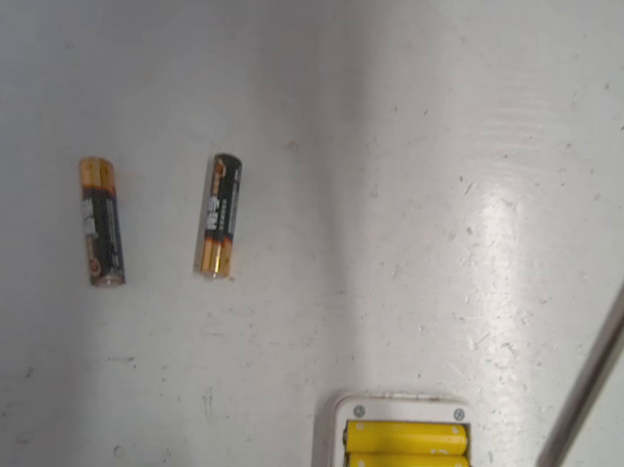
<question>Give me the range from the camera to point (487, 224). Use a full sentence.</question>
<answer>The distance from the camera to point (487, 224) is 159 mm.</answer>
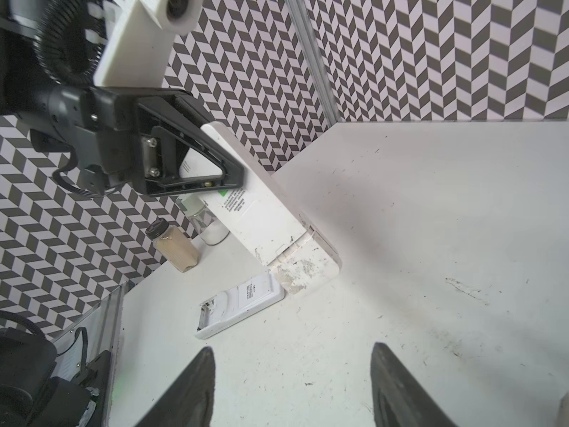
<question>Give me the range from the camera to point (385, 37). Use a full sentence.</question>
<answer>The distance from the camera to point (385, 37) is 483 mm.</answer>
